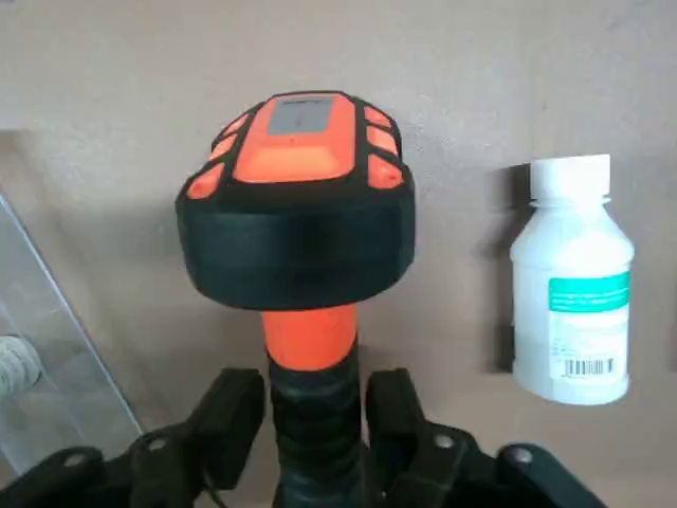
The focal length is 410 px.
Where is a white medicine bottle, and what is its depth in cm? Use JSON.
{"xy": [570, 296], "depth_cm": 15.9}
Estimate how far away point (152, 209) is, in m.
0.19
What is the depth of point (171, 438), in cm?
9.9
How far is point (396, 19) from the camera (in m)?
0.17
